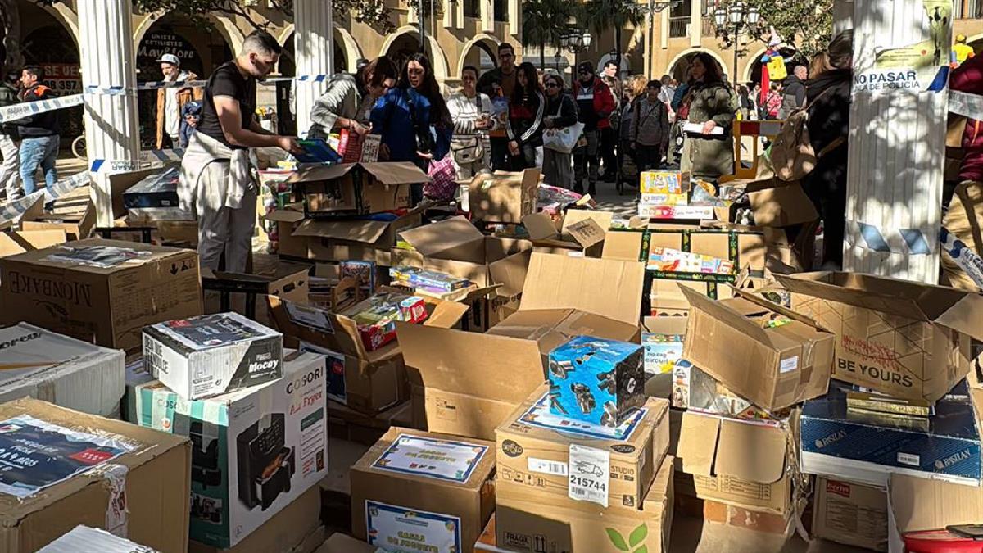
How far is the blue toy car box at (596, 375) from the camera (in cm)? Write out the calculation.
Opposite edges: (547, 381), (645, 381)
True size ≈ 30.3 cm
Apparent size = 645 − 547 = 98 px
Focal length ≈ 950 px
Depth = focal length × true size ÷ apparent size = 950 × 30.3 ÷ 98 = 293.7 cm
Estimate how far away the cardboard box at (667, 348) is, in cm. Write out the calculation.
Opposite edges: (661, 315), (661, 373)
True size ≈ 24.9 cm
Apparent size = 373 − 315 = 58 px
Depth = focal length × true size ÷ apparent size = 950 × 24.9 ÷ 58 = 407.8 cm
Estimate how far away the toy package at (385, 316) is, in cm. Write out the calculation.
Opposite edges: (360, 336), (423, 298)
True size ≈ 33.3 cm
Apparent size = √((423 − 360)² + (336 − 298)²) = 74 px
Depth = focal length × true size ÷ apparent size = 950 × 33.3 ÷ 74 = 427.5 cm
